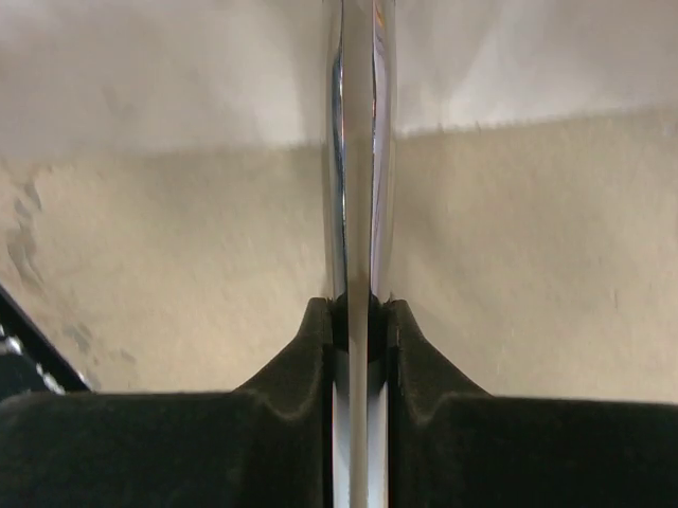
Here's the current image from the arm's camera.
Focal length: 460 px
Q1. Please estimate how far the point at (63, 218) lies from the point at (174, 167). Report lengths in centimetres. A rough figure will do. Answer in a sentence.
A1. The direct distance between the point at (63, 218) and the point at (174, 167) works out to 5 cm.

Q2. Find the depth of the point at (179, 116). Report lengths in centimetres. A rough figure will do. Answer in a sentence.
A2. The point at (179, 116) lies at roughly 15 cm from the camera.

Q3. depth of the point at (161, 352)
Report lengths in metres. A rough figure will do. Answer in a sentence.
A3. Measured from the camera, the point at (161, 352) is 0.18 m away.

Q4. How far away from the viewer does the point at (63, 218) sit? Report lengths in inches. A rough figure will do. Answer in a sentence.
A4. From the viewpoint of this photo, the point at (63, 218) is 7 in away.

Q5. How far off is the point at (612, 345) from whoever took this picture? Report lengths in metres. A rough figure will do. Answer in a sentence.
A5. The z-distance from the camera to the point at (612, 345) is 0.14 m.

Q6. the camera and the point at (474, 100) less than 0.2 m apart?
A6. Yes

